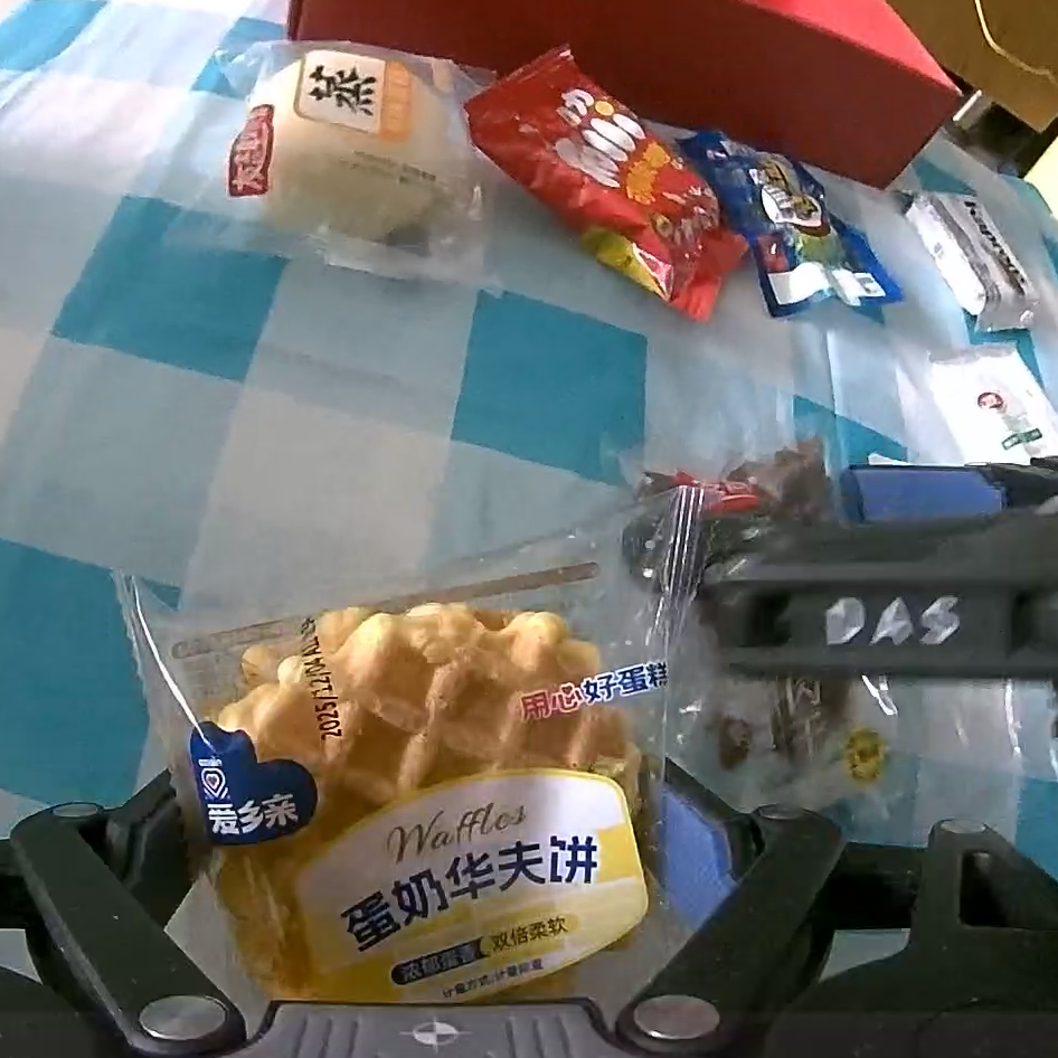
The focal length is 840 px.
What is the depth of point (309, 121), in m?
0.192
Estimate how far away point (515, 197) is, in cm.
25.8
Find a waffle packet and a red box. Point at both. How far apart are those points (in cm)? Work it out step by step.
Waffle packet: pixel (414, 778), depth ≈ 12.0 cm
Red box: pixel (700, 1), depth ≈ 24.1 cm
Gap across the image ≈ 26.1 cm
Depth gap = 24.1 - 12.0 = 12.1 cm
Distance = sqrt(gap across the image^2 + depth gap^2) = sqrt(26.1^2 + 12.1^2) = 28.8 cm
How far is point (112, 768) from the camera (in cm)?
17.5
